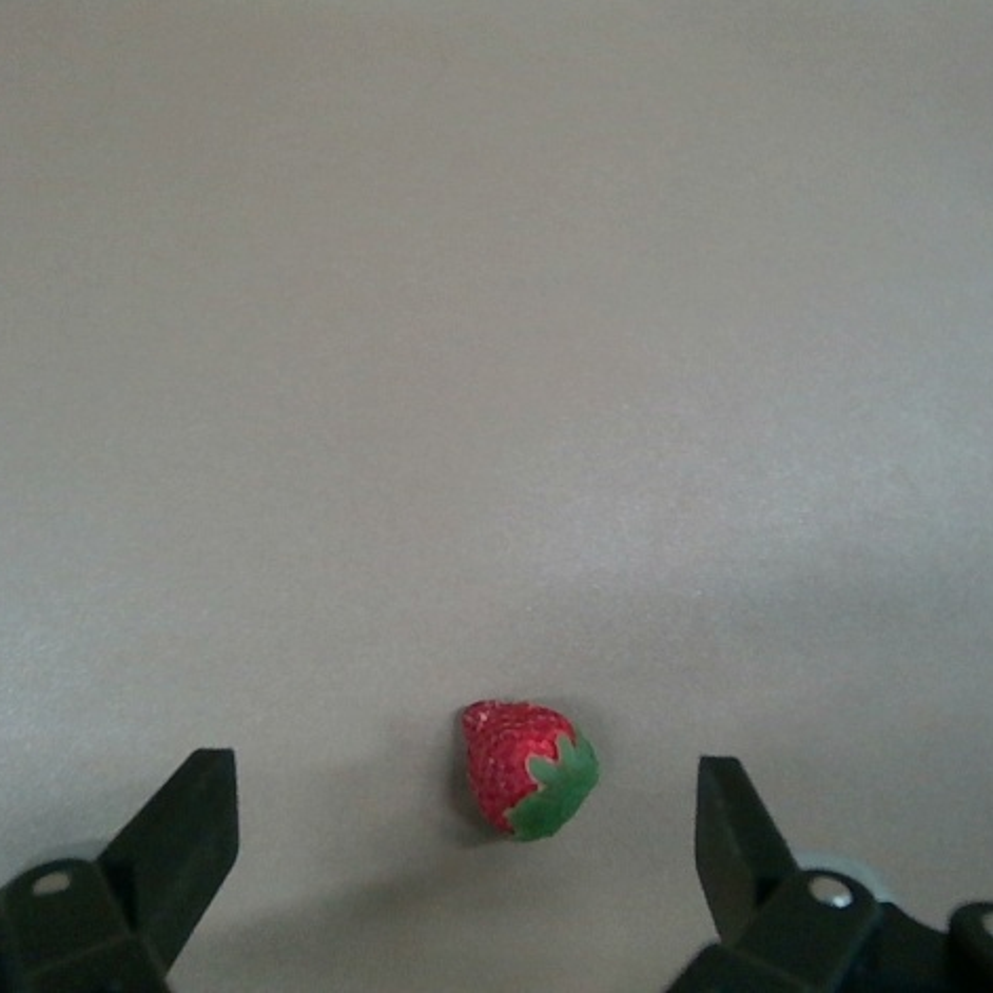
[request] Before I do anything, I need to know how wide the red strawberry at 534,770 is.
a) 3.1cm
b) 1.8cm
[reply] a)
